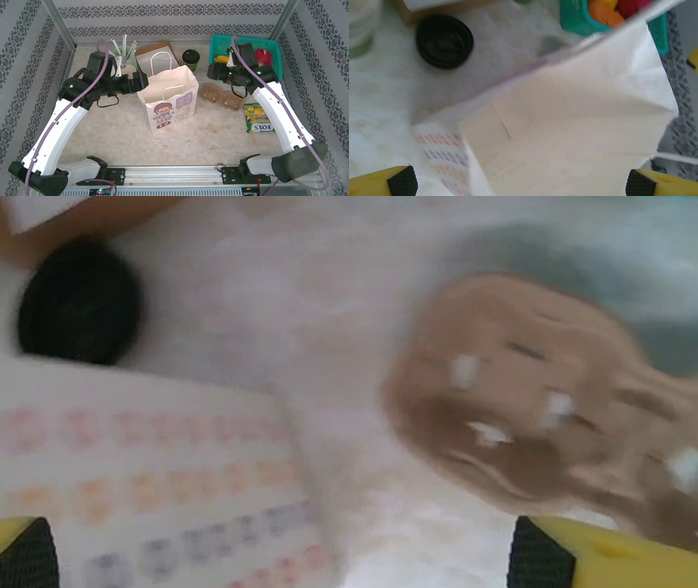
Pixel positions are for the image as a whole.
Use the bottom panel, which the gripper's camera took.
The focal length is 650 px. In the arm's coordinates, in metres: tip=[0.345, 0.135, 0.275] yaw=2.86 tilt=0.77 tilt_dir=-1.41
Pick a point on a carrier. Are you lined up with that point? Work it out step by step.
Carrier: at (574, 412)
Going straight down, the gripper lands at: (461, 483)
Offset right in the picture ≈ 0.051 m
Offset up in the picture ≈ 0.032 m
Picture right, in the arm's axes = (cos(yaw), sin(yaw)) = (cos(2.86), sin(2.86)) = (-0.961, 0.278)
Picture up, in the arm's axes = (-sin(yaw), cos(yaw)) = (-0.278, -0.961)
Move = offset right * picture right + offset up * picture up = 0.051 * (-0.961, 0.278) + 0.032 * (-0.278, -0.961) = (-0.058, -0.017) m
New position = tip + move = (0.345, 0.135) + (-0.058, -0.017) = (0.287, 0.118) m
Length of the move = sqrt((-0.058)^2 + (-0.017)^2) = 0.060 m
Lined up (within 0.02 m)? 0.060 >= 0.02, so no
